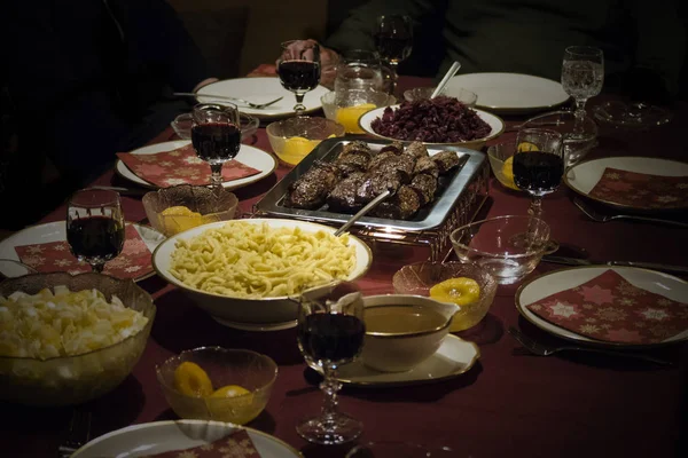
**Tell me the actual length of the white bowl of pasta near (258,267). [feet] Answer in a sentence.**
I'd say 0.8 ft.

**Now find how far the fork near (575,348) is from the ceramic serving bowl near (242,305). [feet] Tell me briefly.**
Just about 1.2 ft.

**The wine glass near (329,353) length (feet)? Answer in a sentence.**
I'd put the wine glass near (329,353) at 0.5 ft.

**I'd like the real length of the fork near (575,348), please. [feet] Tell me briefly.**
Approximately 0.6 ft.

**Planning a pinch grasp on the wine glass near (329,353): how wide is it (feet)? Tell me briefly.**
Close to 0.2 ft.

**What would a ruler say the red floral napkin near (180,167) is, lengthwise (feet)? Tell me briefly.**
0.7 ft end to end.

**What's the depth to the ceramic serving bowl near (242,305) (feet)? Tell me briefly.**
4.8 ft.

